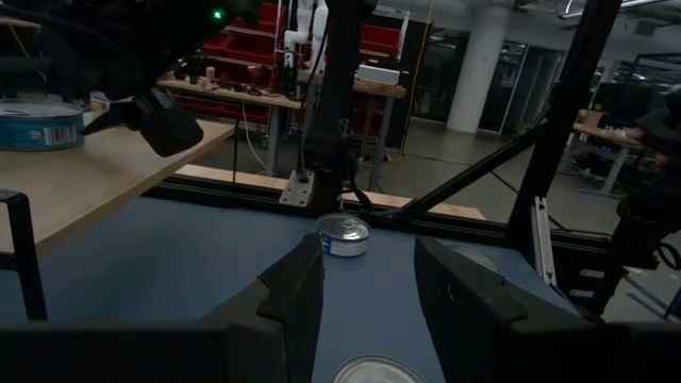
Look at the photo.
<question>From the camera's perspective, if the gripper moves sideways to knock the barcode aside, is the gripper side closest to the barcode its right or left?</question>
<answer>Left</answer>
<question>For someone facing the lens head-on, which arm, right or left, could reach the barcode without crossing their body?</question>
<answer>Right</answer>
